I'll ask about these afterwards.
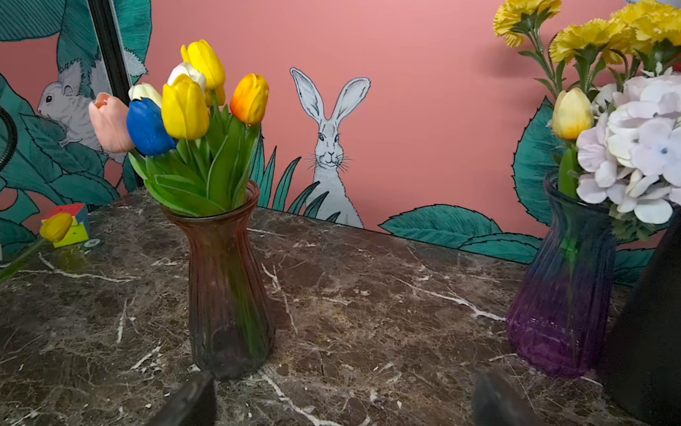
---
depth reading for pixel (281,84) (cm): 69.5
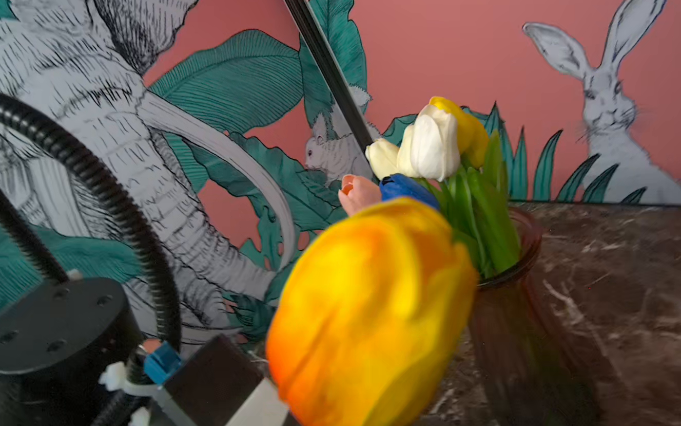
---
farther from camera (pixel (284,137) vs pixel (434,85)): pixel (284,137)
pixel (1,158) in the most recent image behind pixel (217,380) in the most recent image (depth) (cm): 42.1
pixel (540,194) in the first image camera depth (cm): 60.8
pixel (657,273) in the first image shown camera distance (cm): 35.3
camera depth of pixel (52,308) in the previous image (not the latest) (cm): 53.0
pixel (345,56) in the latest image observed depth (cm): 81.0
